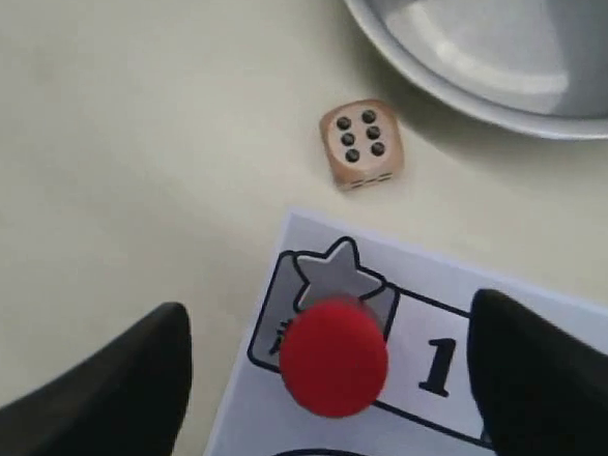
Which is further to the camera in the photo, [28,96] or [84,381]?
[28,96]

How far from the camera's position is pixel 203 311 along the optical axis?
0.221 meters

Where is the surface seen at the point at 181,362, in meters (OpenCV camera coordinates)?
(-0.027, 0.029, 0.114)

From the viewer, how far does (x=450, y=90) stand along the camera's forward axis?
0.180 meters

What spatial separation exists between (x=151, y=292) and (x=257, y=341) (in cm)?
5.1

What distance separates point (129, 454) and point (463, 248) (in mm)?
160

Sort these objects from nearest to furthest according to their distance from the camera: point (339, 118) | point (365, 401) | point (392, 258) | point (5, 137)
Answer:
point (365, 401)
point (339, 118)
point (392, 258)
point (5, 137)

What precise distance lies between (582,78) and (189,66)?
171 mm

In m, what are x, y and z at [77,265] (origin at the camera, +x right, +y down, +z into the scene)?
(-0.100, 0.017, 0.228)

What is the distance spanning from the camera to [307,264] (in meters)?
0.219

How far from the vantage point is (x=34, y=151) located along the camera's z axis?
0.772 feet

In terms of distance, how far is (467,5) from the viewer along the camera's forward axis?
0.734ft

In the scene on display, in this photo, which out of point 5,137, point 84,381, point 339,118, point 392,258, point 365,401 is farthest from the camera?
point 5,137

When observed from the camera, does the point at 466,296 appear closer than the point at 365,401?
No

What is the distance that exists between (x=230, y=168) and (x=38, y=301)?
102 millimetres

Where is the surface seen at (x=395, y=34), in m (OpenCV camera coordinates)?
(0.040, -0.085, 0.223)

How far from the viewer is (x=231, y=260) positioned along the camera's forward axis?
0.222 meters

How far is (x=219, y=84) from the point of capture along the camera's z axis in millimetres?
231

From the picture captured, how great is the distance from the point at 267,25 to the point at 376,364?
0.519 ft

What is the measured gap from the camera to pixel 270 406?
215 mm

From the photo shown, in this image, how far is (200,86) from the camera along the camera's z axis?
0.760ft
